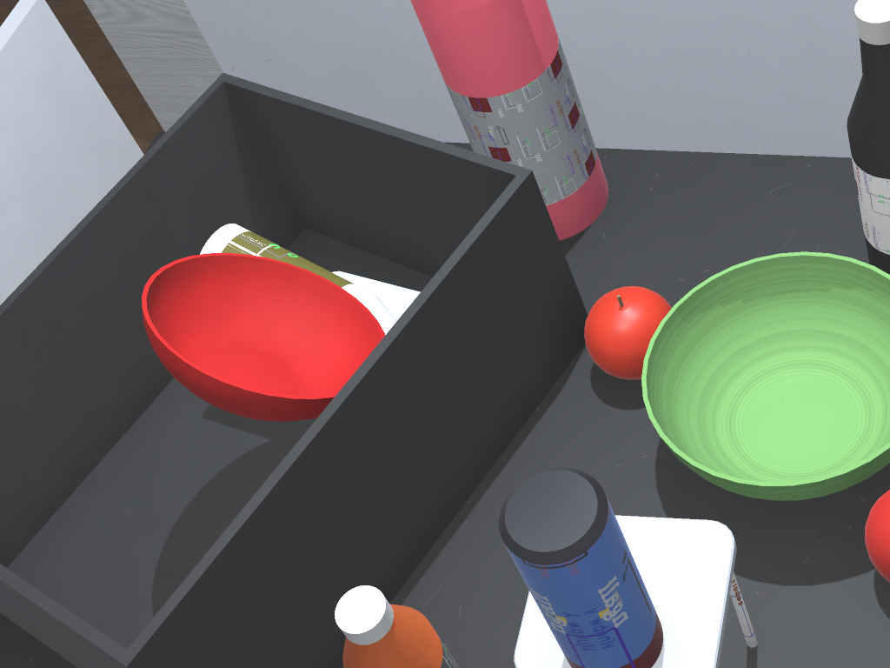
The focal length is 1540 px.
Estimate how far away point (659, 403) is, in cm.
100.2
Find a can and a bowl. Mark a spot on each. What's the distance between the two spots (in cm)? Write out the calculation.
Can: pixel (581, 571), depth ≈ 71.3 cm
Bowl: pixel (256, 334), depth ≈ 105.1 cm
Difference across the image ≈ 22.1 cm
Depth difference = 105.1 - 71.3 = 33.8 cm
Distance = sqrt(difference across the image^2 + depth difference^2) = sqrt(22.1^2 + 33.8^2) = 40.4 cm
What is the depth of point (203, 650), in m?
0.896
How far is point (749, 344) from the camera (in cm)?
104.8
